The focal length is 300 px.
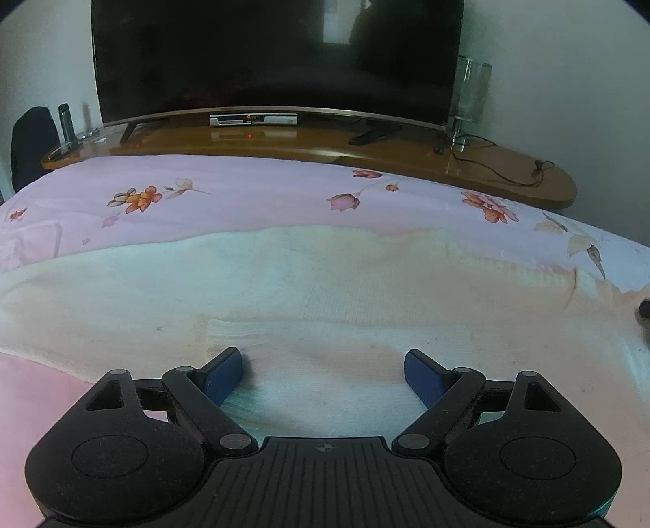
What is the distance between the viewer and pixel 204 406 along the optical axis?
2.95 inches

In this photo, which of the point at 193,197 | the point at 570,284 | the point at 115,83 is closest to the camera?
the point at 570,284

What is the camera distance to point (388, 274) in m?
0.21

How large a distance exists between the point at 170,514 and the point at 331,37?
0.86 metres

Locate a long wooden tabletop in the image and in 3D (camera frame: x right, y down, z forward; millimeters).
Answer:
(406, 154), at (197, -303, 667)

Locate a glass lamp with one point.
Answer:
(471, 94)

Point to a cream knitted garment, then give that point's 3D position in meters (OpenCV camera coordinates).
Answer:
(325,293), at (0.001, 0.008, 0.200)

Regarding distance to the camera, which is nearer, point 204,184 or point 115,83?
point 204,184

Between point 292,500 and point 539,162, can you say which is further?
point 539,162

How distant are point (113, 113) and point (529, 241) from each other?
1.30 m

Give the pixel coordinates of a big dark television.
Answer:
[276, 57]

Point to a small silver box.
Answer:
(253, 119)

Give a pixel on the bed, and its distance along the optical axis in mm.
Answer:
(244, 191), 307 mm

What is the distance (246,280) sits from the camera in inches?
8.11

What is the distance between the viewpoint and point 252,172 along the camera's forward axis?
343mm

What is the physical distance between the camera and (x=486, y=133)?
860 mm

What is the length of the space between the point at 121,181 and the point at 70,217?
0.303 ft

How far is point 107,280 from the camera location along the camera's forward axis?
199 mm

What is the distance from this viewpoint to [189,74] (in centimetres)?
70.7

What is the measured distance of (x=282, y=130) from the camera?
0.79 m

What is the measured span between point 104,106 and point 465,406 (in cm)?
135.0

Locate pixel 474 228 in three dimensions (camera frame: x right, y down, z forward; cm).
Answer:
(15.2, -5.4, 28.0)

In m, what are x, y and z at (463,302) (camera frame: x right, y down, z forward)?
(0.098, 0.015, 0.199)
